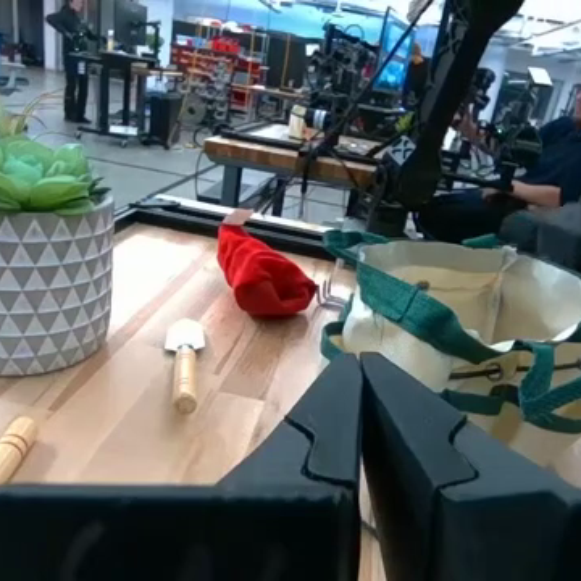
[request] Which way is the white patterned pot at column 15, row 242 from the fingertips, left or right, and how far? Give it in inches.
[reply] Approximately 8.3in left.
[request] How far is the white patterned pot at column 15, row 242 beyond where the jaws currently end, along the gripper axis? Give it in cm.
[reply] The white patterned pot at column 15, row 242 is 24.8cm ahead.
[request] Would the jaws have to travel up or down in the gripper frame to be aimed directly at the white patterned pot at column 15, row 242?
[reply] Shift down.
